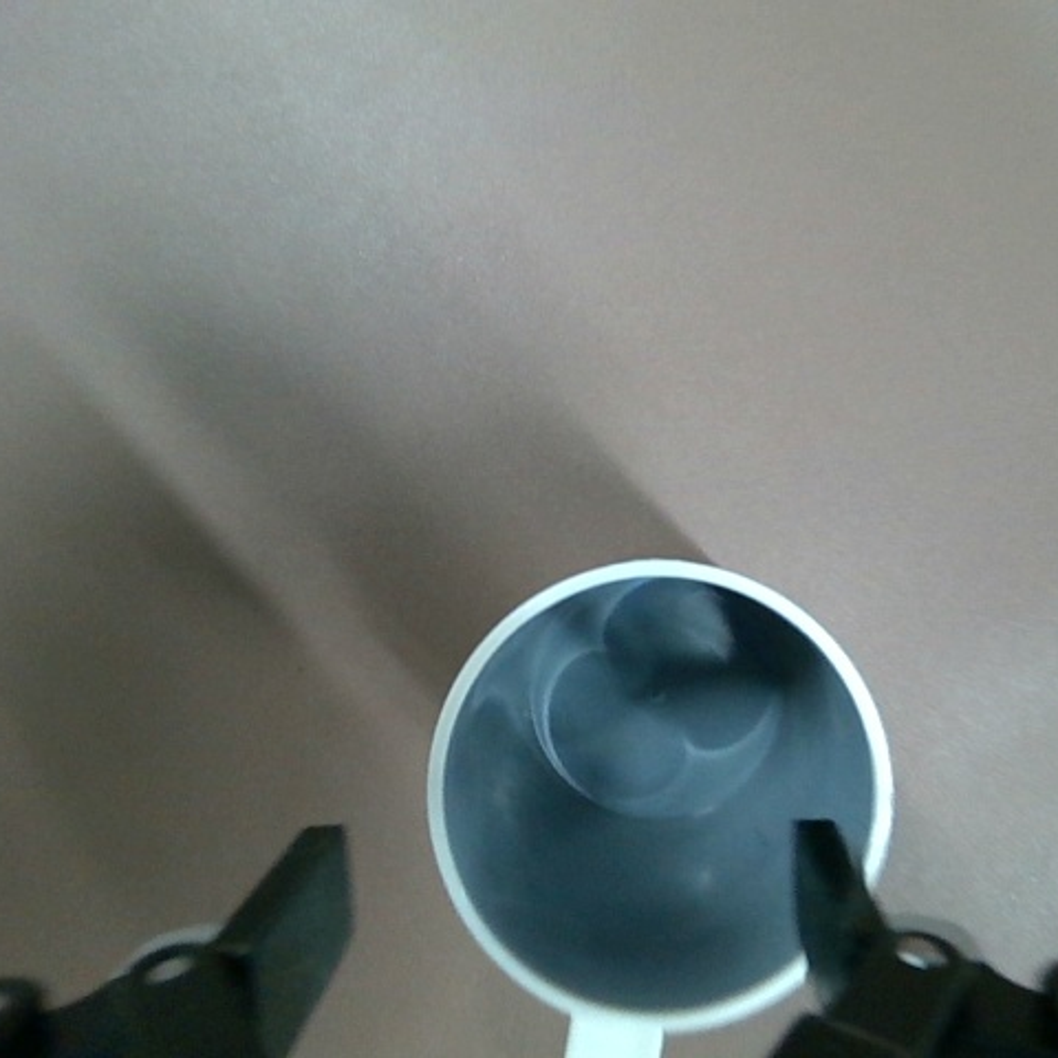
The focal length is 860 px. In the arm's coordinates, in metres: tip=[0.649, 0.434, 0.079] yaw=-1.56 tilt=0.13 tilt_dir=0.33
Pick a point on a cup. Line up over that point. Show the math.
Cup: at (640, 732)
Where the gripper would land: (599, 749)
Offset right in the image ~ 0.012 m
Offset up in the image ~ 0.005 m
Image right, in the arm's axes = (cos(yaw), sin(yaw)) = (cos(-1.56), sin(-1.56)) = (0.011, -1.000)
Image up, in the arm's axes = (-sin(yaw), cos(yaw)) = (1.000, 0.011)
Move = offset right * image right + offset up * image up = 0.012 * (0.011, -1.000) + 0.005 * (1.000, 0.011) = (0.005, -0.012) m
Goal = tip + move = (0.649, 0.434) + (0.005, -0.012) = (0.654, 0.422) m
Distance to move = sqrt(0.005**2 + (-0.012)**2) = 0.013 m
Lined up already (within 0.02 m)? 0.013 < 0.02, so yes
